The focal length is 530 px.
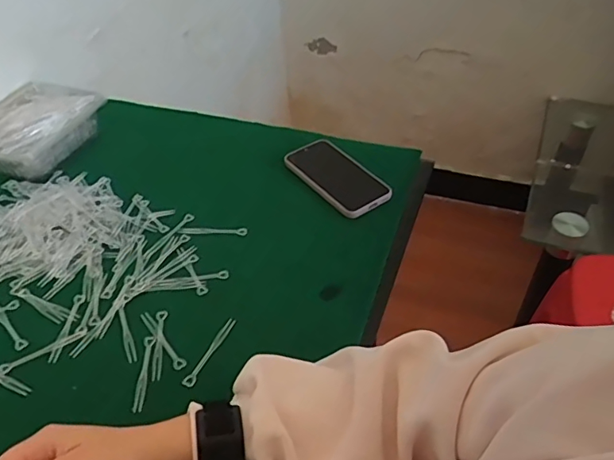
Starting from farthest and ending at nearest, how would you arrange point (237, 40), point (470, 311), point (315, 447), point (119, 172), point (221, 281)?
point (237, 40) > point (470, 311) > point (119, 172) > point (221, 281) > point (315, 447)

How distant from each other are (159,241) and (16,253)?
0.531ft

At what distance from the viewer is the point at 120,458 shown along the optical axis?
380mm

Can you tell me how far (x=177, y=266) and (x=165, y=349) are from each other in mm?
115

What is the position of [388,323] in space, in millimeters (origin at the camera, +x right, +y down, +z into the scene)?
(226, 260, 1439)

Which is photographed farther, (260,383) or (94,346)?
(94,346)

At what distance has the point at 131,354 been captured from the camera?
1.795ft

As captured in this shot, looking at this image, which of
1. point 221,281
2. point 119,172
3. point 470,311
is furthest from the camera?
point 470,311

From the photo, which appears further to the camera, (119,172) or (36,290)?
(119,172)

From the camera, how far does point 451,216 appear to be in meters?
1.695

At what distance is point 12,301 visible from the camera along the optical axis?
610 mm

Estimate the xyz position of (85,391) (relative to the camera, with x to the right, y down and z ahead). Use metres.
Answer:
(-0.213, 0.157, 0.523)

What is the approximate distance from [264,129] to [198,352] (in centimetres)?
39.8

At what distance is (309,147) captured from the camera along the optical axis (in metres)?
0.768

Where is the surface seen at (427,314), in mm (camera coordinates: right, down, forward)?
(344, 241, 1460)

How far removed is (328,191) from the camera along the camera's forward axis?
699 mm

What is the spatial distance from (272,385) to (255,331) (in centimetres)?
14.4

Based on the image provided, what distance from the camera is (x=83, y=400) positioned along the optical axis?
0.515 m

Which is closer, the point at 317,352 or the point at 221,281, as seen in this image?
the point at 317,352

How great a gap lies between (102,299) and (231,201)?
189 mm

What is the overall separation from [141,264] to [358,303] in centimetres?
25.9

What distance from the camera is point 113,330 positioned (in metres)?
0.576

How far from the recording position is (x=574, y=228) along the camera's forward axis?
1.086m
